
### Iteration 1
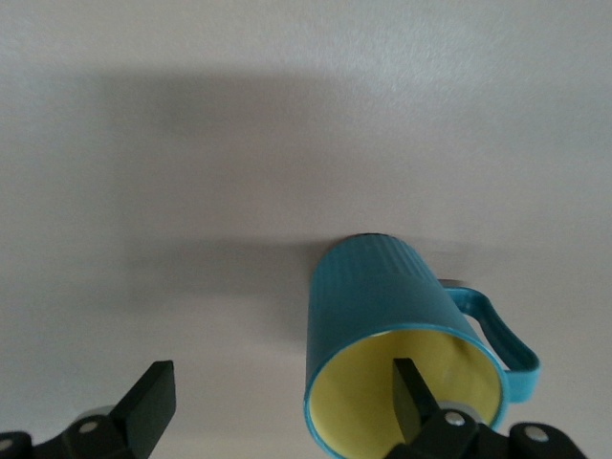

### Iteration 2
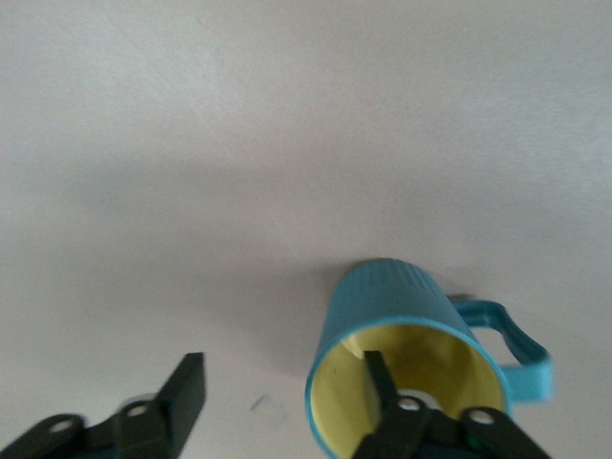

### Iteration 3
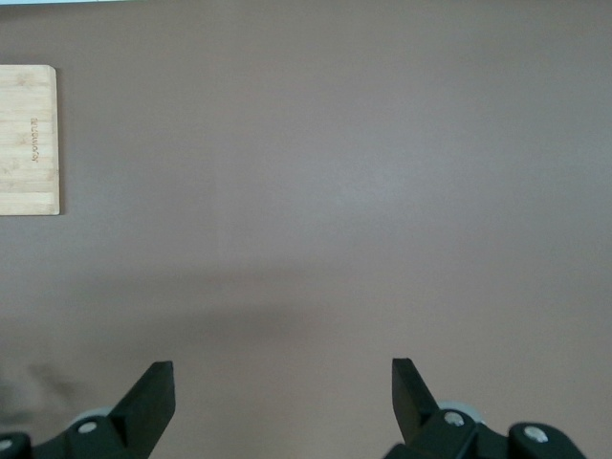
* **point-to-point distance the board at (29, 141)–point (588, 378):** 39.3 inches.
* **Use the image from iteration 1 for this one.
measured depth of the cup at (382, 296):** 6.1 inches.
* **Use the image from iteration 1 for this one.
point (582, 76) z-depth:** 7.4 inches.
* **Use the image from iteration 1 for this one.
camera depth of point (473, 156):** 8.0 inches.
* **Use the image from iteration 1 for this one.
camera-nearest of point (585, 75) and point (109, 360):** Point (585, 75).
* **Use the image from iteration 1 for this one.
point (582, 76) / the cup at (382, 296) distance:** 6.2 inches.
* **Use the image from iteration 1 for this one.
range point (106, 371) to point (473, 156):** 11.0 inches.
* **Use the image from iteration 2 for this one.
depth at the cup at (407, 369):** 9.0 inches.
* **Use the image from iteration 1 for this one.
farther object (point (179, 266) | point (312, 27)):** Point (179, 266).
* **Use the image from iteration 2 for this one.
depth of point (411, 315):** 6.1 inches.
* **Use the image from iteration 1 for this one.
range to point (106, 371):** 10.2 inches.
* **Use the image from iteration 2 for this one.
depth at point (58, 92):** 9.6 inches.
